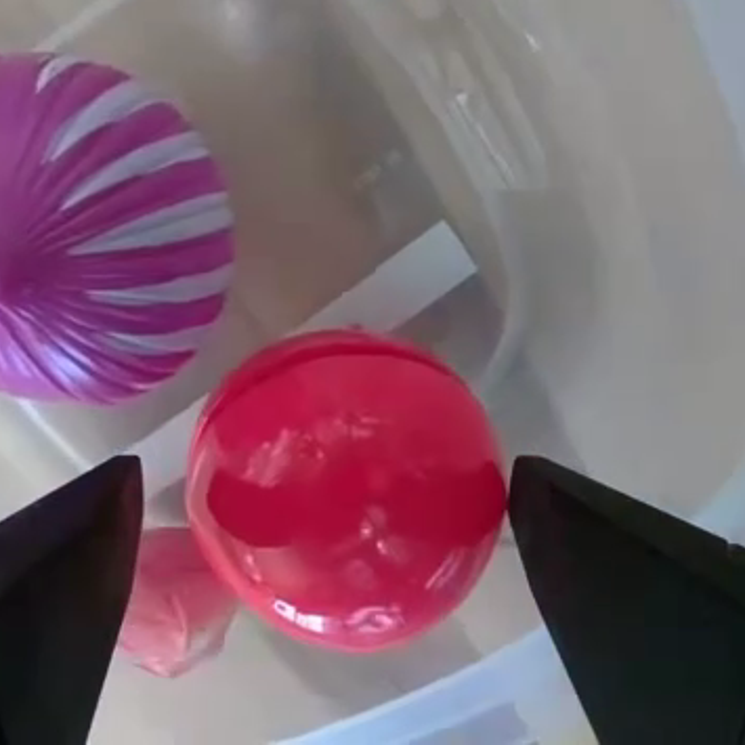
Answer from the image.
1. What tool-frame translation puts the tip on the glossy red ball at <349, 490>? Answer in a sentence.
In the end effector's own frame, reaching the glossy red ball at <349, 490> takes a move of 0 millimetres to the right, 5 millimetres up and 7 millimetres back.
